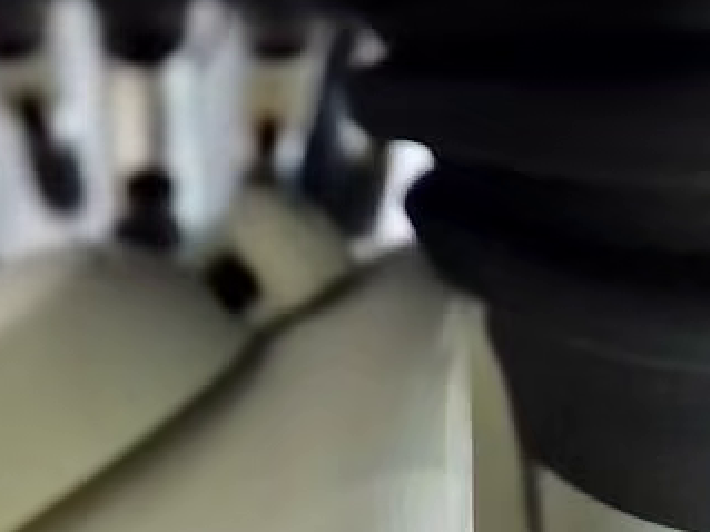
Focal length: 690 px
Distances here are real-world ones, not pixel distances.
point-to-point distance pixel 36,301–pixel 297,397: 0.057 m
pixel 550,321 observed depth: 0.079 m
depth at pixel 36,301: 0.132 m
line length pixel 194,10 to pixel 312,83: 0.078 m
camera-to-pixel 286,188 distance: 0.182 m
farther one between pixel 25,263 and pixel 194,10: pixel 25,263
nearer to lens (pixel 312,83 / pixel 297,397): pixel 297,397
